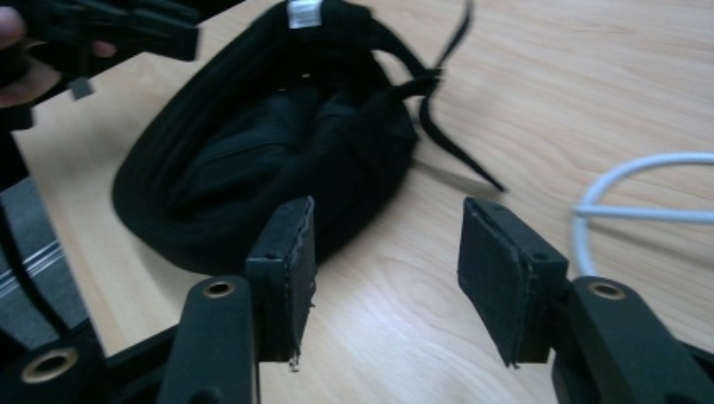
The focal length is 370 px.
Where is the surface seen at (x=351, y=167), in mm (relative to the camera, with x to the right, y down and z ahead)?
(-2, -19, 194)

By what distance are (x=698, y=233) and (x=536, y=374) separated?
107 mm

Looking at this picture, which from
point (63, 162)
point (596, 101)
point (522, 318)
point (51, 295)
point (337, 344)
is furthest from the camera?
point (51, 295)

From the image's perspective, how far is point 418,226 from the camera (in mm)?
201

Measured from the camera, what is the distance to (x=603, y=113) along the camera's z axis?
231 mm

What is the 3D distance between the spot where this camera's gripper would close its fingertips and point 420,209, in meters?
0.10

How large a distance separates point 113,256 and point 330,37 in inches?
7.98

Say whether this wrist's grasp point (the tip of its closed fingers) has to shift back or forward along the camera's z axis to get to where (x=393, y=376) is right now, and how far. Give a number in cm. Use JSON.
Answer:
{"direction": "forward", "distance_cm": 4.2}

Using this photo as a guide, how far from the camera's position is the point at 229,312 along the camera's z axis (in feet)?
0.20

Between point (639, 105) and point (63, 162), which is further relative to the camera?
point (63, 162)

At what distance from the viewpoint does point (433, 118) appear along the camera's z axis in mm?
249

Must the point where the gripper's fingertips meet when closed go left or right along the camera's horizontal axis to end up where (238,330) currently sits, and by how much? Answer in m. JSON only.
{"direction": "left", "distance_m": 0.028}

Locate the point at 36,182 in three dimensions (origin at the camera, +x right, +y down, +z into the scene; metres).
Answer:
(-0.259, -0.017, 0.294)

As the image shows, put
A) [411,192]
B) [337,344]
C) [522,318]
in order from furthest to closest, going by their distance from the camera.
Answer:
1. [411,192]
2. [337,344]
3. [522,318]

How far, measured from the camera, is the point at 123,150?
30.0 centimetres

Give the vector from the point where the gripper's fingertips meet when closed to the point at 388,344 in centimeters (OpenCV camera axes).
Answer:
(0.6, 5.5, 5.1)

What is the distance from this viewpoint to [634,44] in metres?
0.27

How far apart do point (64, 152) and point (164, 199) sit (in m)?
0.17

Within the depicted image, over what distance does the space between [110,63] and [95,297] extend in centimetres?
32.3

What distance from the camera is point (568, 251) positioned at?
17.5 centimetres

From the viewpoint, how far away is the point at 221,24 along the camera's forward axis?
43.8cm

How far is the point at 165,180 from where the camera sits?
22.7 cm

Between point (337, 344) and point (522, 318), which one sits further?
point (337, 344)

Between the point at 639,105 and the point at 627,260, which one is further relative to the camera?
the point at 639,105

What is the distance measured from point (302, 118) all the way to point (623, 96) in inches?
8.40

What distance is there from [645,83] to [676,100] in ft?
0.07

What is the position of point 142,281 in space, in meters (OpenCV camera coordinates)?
(-0.123, 0.046, 0.210)
